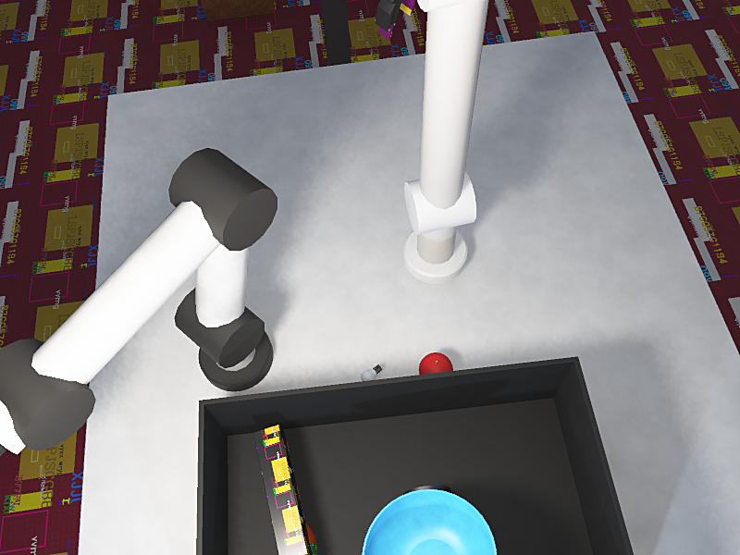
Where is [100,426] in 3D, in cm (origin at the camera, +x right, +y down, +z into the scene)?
(-48.5, 26.9, 122.4)

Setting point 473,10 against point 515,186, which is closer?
point 473,10

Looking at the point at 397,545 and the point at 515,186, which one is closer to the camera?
the point at 397,545

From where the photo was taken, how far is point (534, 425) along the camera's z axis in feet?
3.910

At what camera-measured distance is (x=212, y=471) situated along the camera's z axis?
1063 mm

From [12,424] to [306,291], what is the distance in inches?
23.81

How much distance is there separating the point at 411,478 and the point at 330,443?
0.152m

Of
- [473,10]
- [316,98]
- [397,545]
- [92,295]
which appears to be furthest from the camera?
[316,98]

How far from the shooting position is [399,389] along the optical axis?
1.095 meters

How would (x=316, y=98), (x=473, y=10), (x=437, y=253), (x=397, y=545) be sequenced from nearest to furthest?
1. (x=473, y=10)
2. (x=397, y=545)
3. (x=437, y=253)
4. (x=316, y=98)

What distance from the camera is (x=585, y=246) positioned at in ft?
4.502

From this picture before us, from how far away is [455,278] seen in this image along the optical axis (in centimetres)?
134.7

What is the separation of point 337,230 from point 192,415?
1.531 ft

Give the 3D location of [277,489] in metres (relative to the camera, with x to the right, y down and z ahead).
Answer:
(-0.144, 0.329, 1.056)

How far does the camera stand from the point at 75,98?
261.8 centimetres

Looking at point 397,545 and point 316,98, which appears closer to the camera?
point 397,545

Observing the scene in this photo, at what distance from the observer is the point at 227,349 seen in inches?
43.31

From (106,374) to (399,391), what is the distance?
1.860ft

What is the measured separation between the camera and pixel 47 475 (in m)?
1.902

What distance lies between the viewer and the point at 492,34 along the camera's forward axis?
2.704 metres

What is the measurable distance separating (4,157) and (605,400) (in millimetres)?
2265

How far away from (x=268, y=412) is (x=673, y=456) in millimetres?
691

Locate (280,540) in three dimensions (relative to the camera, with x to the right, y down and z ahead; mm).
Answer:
(-134, 396, 1023)
